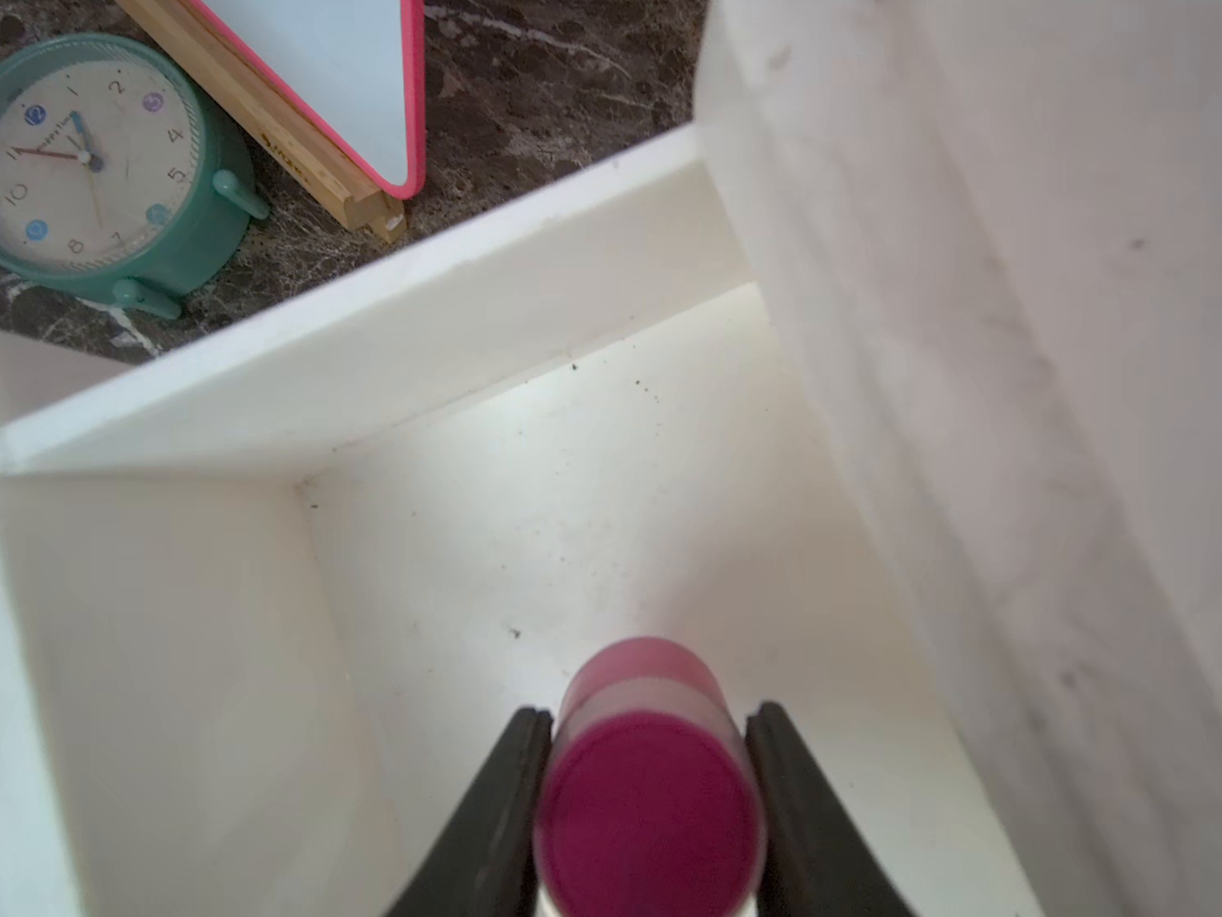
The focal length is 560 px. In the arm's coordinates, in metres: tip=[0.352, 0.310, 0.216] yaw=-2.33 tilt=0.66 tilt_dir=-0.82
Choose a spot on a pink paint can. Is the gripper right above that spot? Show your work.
Pink paint can: at (651, 810)
Spot straight below the gripper: (643, 739)
Gap right in the image ≈ 0.000 m
Gap up in the image ≈ -0.001 m
Image right, in the arm's axes = (cos(yaw), sin(yaw)) = (cos(-2.33), sin(-2.33)) = (-0.688, -0.725)
Image up, in the arm's axes = (-sin(yaw), cos(yaw)) = (0.725, -0.688)
Move = gap right * image right + gap up * image up = 0.000 * (-0.688, -0.725) + (-0.001) * (0.725, -0.688) = (-0.001, 0.001) m
Target = tip + move = (0.352, 0.310) + (-0.001, 0.001) = (0.351, 0.311) m
Length of the move = sqrt((-0.001)^2 + 0.001^2) = 0.001 m
Lined up (within 0.02 m)? 0.001 < 0.02, so yes
